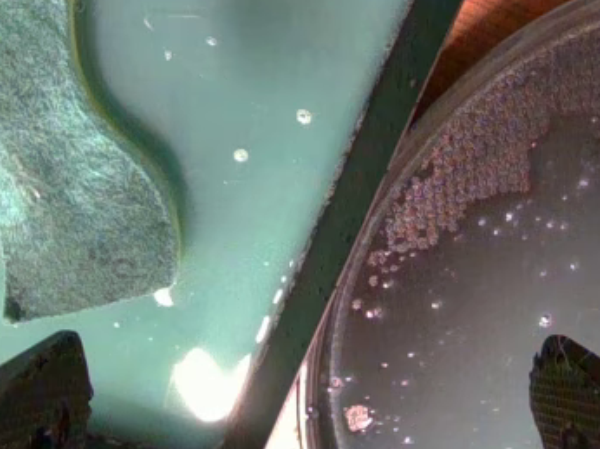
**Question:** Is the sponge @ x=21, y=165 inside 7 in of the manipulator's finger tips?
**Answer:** Yes.

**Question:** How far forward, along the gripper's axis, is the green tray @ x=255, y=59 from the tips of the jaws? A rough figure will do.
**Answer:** About 6 in.

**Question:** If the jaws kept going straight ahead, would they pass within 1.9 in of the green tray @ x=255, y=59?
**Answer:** Yes.

